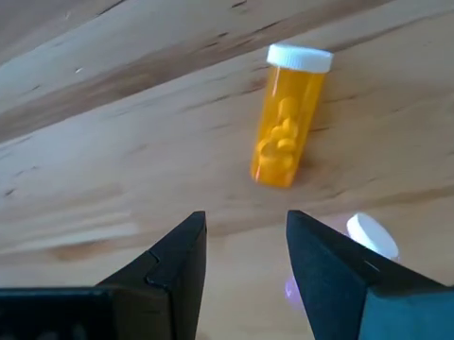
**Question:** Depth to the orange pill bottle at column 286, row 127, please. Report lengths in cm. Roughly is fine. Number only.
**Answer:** 14

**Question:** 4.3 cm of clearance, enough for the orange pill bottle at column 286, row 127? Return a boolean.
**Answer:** true

